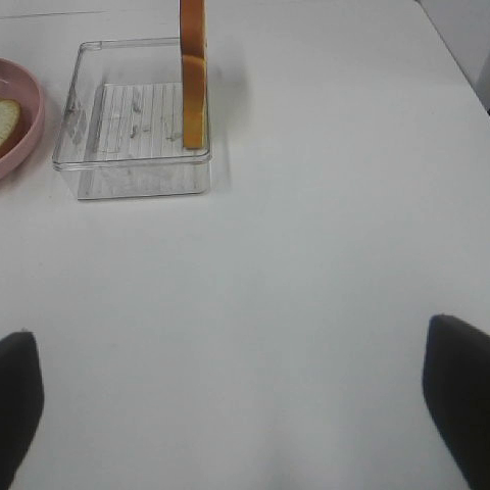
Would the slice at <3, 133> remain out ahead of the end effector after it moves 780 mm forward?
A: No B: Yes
A
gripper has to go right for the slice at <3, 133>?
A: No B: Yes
A
